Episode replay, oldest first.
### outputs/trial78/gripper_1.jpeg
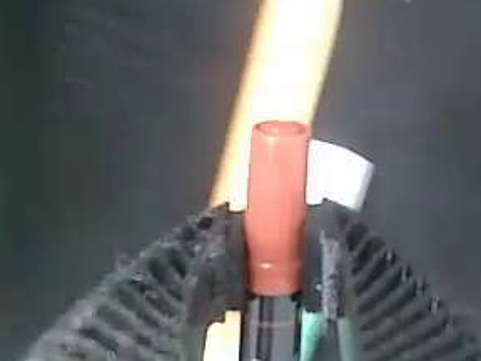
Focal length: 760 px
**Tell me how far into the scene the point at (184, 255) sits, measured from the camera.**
4.7 inches

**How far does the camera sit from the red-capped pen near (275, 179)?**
5.1 inches

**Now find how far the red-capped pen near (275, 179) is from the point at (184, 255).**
0.8 inches

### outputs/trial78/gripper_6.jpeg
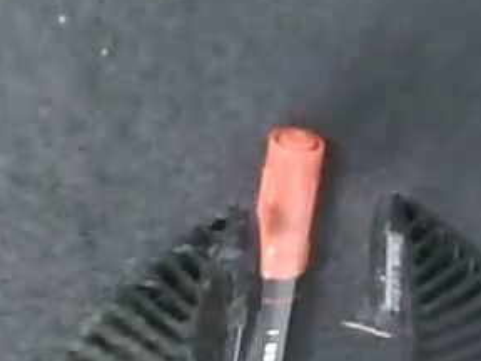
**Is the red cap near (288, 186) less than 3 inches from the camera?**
no

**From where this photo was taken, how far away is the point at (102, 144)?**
5.3 inches

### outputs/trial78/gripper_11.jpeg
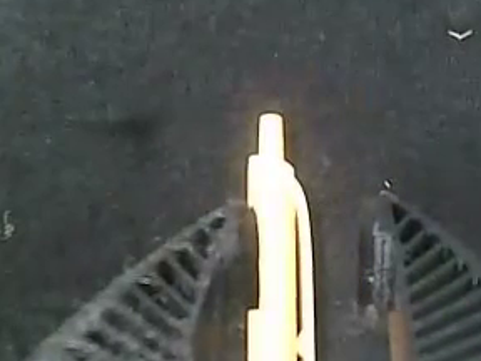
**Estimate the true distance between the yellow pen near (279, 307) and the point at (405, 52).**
2.8 inches

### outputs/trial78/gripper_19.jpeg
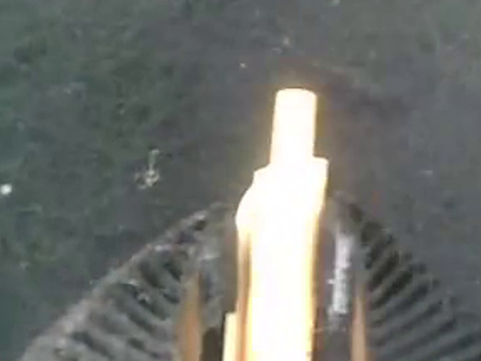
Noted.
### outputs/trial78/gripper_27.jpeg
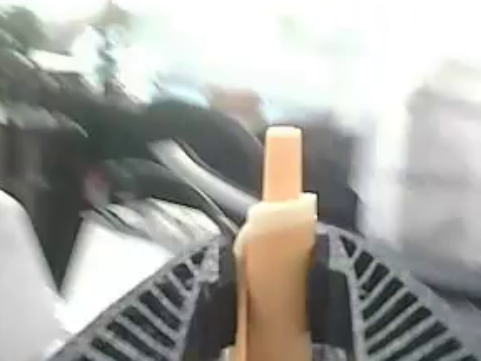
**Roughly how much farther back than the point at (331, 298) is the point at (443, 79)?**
23.8 inches

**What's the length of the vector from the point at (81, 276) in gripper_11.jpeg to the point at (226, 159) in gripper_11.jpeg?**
1.7 inches

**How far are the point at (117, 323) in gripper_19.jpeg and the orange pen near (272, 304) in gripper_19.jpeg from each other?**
1.0 inches

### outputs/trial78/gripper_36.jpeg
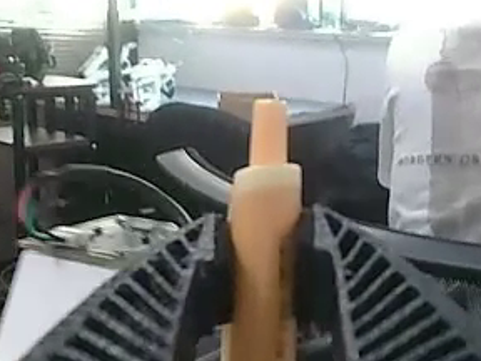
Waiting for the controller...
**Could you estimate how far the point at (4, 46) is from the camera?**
88.5 inches

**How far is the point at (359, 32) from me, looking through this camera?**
97.9 inches

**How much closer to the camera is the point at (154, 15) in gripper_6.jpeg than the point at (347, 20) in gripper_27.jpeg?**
94.0 inches

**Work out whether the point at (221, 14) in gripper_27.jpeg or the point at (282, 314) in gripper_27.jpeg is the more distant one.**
the point at (221, 14) in gripper_27.jpeg

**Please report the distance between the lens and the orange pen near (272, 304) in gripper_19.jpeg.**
4.6 inches

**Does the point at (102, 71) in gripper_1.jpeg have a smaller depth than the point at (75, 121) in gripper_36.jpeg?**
yes

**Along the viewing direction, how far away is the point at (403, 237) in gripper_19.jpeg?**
4.9 inches

